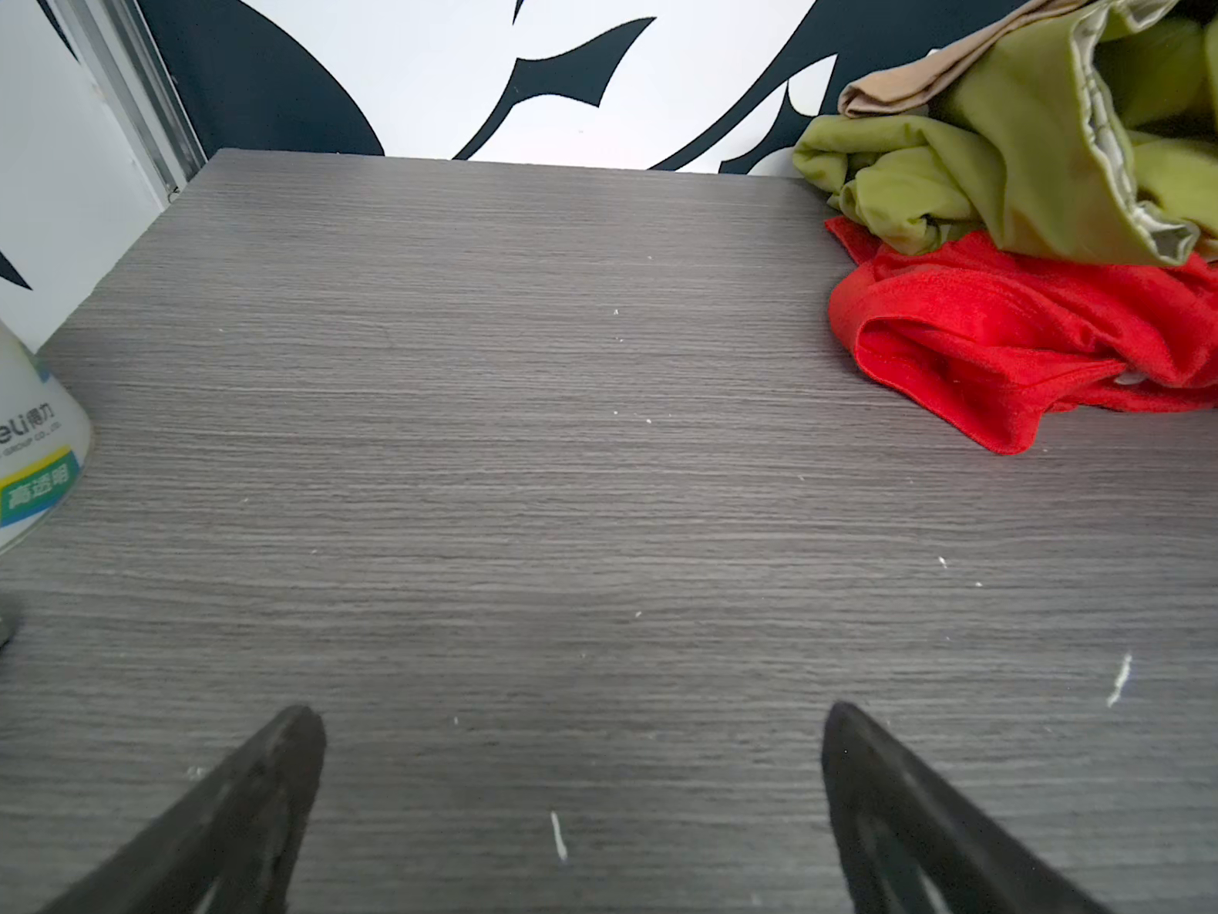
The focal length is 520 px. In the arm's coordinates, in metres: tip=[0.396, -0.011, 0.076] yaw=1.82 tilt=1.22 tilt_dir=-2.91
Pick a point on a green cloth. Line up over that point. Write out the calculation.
Green cloth: pixel (1103, 139)
Where the gripper would land: (550, 814)
Error right in the image ~ 0.198 m
Error up in the image ~ 0.173 m
Image right, in the arm's axes = (cos(yaw), sin(yaw)) = (cos(1.82), sin(1.82)) = (-0.247, 0.969)
Image up, in the arm's axes = (-sin(yaw), cos(yaw)) = (-0.969, -0.247)
Move = error right * image right + error up * image up = 0.198 * (-0.247, 0.969) + 0.173 * (-0.969, -0.247) = (-0.217, 0.149) m
Target = tip + move = (0.396, -0.011) + (-0.217, 0.149) = (0.179, 0.138) m
Length of the move = sqrt((-0.217)**2 + 0.149**2) = 0.263 m
Lined up to begin with (within 0.02 m)? 0.263 >= 0.02, so no
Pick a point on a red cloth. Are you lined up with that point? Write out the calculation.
Red cloth: pixel (1000, 335)
Where the gripper would land: (550, 814)
Error right in the image ~ 0.197 m
Error up in the image ~ 0.158 m
Image right, in the arm's axes = (cos(yaw), sin(yaw)) = (cos(1.82), sin(1.82)) = (-0.247, 0.969)
Image up, in the arm's axes = (-sin(yaw), cos(yaw)) = (-0.969, -0.247)
Move = error right * image right + error up * image up = 0.197 * (-0.247, 0.969) + 0.158 * (-0.969, -0.247) = (-0.202, 0.152) m
Target = tip + move = (0.396, -0.011) + (-0.202, 0.152) = (0.194, 0.141) m
Length of the move = sqrt((-0.202)**2 + 0.152**2) = 0.253 m
Lined up (within 0.02 m)? 0.253 >= 0.02, so no
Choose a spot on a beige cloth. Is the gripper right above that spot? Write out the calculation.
Beige cloth: pixel (893, 91)
Where the gripper would land: (550, 814)
Error right in the image ~ 0.192 m
Error up in the image ~ 0.308 m
Image right, in the arm's axes = (cos(yaw), sin(yaw)) = (cos(1.82), sin(1.82)) = (-0.247, 0.969)
Image up, in the arm's axes = (-sin(yaw), cos(yaw)) = (-0.969, -0.247)
Move = error right * image right + error up * image up = 0.192 * (-0.247, 0.969) + 0.308 * (-0.969, -0.247) = (-0.346, 0.110) m
Target = tip + move = (0.396, -0.011) + (-0.346, 0.110) = (0.050, 0.099) m
Length of the move = sqrt((-0.346)**2 + 0.110**2) = 0.363 m
Lined up (within 0.02 m)? 0.363 >= 0.02, so no
